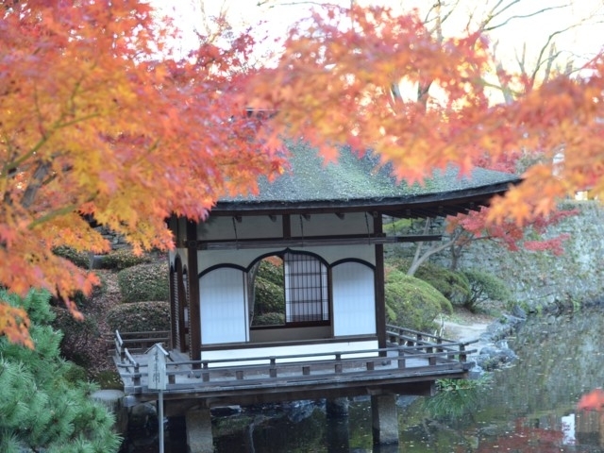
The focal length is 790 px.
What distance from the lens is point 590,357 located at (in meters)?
18.0

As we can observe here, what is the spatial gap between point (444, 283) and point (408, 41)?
63.1ft

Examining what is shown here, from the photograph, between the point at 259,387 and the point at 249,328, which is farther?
the point at 249,328

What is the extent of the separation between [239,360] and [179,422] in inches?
139

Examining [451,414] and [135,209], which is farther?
[451,414]

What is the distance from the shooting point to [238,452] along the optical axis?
36.2 feet

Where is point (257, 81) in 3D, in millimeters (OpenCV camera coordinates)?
(-220, -711, 3877)

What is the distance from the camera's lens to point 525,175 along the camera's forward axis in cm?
366

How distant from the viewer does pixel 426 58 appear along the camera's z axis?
3953 mm

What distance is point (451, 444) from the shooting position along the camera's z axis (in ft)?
36.6

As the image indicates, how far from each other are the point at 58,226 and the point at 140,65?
4.83 ft

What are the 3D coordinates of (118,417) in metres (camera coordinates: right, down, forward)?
(-2.57, 2.67, 11.05)

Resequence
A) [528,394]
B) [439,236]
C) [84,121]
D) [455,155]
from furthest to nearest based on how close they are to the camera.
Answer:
[528,394] → [439,236] → [84,121] → [455,155]

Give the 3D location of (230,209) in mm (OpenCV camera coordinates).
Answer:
(-904, -221, 10023)

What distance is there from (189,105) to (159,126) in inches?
25.6

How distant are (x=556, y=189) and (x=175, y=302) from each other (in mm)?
10090

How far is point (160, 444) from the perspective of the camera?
26.7 ft

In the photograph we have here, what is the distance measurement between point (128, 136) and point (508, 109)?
3118 millimetres

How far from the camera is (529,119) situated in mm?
3682

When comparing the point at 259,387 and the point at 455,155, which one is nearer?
the point at 455,155

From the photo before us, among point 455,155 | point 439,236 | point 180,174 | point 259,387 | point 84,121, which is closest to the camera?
point 455,155

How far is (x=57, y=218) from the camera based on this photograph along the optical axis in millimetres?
5965

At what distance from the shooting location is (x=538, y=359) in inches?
707
